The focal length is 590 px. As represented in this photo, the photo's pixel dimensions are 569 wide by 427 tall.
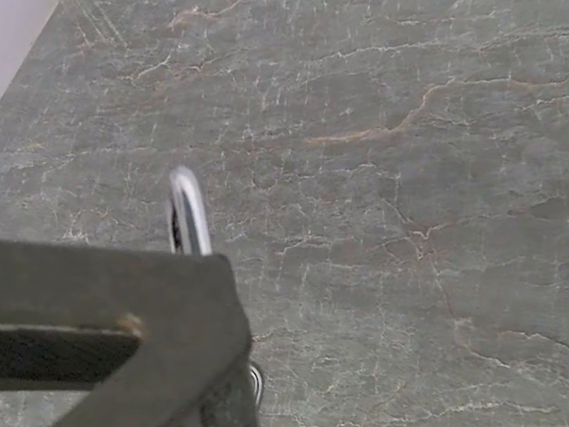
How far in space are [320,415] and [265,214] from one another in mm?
164

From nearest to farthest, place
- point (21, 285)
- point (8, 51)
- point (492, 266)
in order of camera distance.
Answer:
point (21, 285), point (492, 266), point (8, 51)

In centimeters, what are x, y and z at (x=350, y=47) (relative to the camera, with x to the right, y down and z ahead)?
(5.6, -12.9, 53.5)

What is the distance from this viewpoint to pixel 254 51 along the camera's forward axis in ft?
1.899

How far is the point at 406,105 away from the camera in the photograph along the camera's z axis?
0.480 metres

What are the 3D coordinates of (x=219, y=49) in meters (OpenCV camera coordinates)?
(-0.064, -0.144, 0.599)

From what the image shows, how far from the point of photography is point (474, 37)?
49.3 cm

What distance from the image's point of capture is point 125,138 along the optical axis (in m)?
0.581

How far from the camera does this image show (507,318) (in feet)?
1.197

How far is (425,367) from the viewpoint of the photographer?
365mm

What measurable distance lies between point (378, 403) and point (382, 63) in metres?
0.273

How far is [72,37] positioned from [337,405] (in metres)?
0.529

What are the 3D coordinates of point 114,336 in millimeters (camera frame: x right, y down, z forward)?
(-24, 17, 82)

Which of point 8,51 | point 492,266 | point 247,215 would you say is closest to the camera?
point 492,266

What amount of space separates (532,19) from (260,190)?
0.789 ft

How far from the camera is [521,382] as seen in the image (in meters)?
0.341

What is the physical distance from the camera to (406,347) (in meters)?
0.376

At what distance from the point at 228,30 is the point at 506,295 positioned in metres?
0.374

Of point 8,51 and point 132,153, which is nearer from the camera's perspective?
point 132,153

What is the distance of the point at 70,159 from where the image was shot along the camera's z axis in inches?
23.55

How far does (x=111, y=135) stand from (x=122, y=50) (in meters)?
0.111

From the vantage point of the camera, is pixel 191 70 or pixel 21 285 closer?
pixel 21 285

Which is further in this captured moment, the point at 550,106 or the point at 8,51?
the point at 8,51
